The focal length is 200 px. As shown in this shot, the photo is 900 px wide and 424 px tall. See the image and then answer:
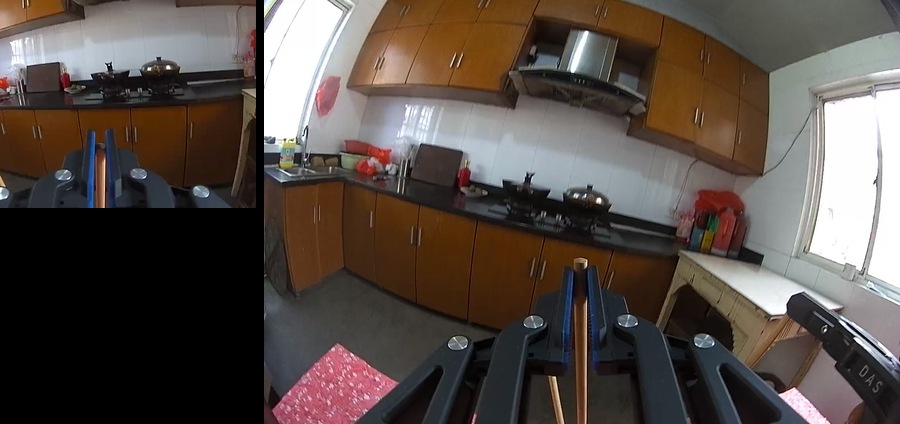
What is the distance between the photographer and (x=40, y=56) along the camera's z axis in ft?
6.207

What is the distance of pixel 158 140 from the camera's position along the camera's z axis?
4.307 feet

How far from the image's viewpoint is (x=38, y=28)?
182.4cm

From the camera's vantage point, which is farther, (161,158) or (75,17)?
(75,17)

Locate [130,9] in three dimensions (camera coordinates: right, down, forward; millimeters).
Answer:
(44, -829, 1655)

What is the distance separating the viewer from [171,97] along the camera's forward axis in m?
1.288

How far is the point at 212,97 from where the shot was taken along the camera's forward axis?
1192 mm

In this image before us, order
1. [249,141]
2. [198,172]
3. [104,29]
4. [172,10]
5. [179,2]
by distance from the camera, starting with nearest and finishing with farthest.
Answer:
[249,141], [198,172], [179,2], [172,10], [104,29]

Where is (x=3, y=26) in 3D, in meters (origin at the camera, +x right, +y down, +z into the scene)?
(-1.140, -0.710, 1.503)

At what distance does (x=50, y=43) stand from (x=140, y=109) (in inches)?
47.38

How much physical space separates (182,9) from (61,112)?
1.315m

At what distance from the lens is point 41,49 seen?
6.153 ft

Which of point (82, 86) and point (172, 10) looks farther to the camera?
point (82, 86)

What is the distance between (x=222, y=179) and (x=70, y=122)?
120.1 cm

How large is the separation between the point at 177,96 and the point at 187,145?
33.2cm

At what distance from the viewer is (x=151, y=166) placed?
137.2cm

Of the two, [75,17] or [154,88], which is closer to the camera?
[154,88]

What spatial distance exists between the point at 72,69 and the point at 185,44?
3.536 feet

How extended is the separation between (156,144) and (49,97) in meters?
0.975

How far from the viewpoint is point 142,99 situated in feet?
4.368

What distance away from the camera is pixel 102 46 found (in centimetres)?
176.8

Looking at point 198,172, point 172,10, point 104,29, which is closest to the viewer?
point 198,172

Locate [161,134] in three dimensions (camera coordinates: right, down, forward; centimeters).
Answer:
(21.8, 19.5, 130.0)
